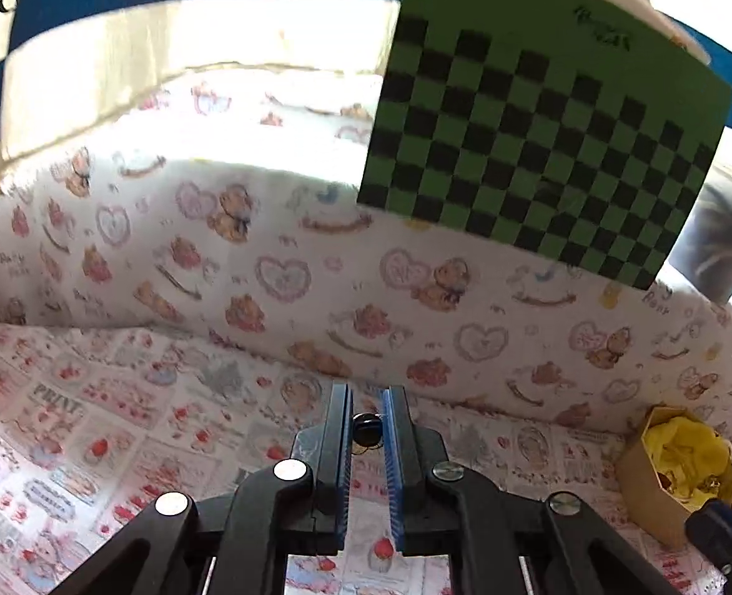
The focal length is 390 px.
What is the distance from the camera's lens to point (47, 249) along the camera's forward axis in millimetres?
243

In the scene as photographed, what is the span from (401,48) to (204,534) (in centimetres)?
17.2

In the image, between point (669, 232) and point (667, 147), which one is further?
point (669, 232)

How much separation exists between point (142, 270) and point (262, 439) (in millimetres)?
147

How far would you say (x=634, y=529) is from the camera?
190 millimetres

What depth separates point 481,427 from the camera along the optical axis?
0.836 ft

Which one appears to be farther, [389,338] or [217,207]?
[389,338]

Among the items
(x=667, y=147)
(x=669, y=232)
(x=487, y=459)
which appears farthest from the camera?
(x=487, y=459)

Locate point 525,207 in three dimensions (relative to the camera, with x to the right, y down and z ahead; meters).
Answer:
(0.074, -0.042, 0.164)

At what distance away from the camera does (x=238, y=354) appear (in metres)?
0.266

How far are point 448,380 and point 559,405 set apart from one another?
0.310 ft

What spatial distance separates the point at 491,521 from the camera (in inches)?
2.47

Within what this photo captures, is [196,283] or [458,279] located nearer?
[458,279]

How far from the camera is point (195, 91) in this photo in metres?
0.268

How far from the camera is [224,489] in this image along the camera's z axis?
0.580 ft

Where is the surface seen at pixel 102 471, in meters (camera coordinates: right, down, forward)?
(-0.150, 0.099, 0.164)

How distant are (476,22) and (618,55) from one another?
6.5 cm

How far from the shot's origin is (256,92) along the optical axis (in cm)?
26.8

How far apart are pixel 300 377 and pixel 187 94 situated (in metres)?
0.253

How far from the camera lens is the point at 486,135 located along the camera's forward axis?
148 millimetres

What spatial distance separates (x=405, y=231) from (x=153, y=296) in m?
0.189

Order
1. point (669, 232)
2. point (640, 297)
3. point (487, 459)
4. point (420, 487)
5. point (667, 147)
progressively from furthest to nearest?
1. point (487, 459)
2. point (640, 297)
3. point (669, 232)
4. point (667, 147)
5. point (420, 487)

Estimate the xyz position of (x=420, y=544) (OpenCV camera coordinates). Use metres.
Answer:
(0.011, 0.051, 0.067)
